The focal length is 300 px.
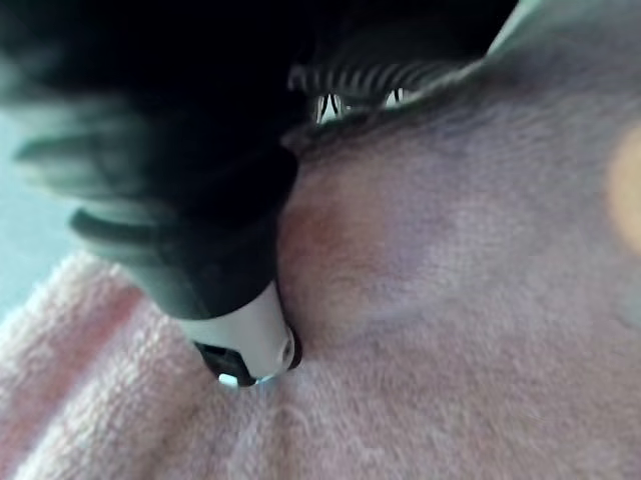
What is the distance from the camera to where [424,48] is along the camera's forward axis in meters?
0.069

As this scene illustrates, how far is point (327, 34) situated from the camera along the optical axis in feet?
0.201

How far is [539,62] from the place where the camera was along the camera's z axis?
0.105m

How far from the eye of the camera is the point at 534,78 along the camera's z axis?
0.346 feet

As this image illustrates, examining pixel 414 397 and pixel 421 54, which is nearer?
pixel 421 54

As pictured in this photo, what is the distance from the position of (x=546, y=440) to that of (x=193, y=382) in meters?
0.106

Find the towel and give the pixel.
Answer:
(451, 301)

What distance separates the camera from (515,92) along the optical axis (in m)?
0.106

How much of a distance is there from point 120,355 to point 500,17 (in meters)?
0.139

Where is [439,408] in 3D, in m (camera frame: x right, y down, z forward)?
(0.038, 0.049, 0.092)

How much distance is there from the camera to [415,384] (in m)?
0.094

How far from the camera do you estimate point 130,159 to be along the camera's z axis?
0.045 m

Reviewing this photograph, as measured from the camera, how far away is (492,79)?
105mm

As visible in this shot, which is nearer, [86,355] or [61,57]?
[61,57]

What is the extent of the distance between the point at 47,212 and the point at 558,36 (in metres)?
0.249

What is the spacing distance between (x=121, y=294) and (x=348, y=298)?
73 millimetres

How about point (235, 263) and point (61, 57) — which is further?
point (235, 263)

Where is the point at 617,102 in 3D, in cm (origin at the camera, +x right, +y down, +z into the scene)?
(10.3, -5.0, 10.1)
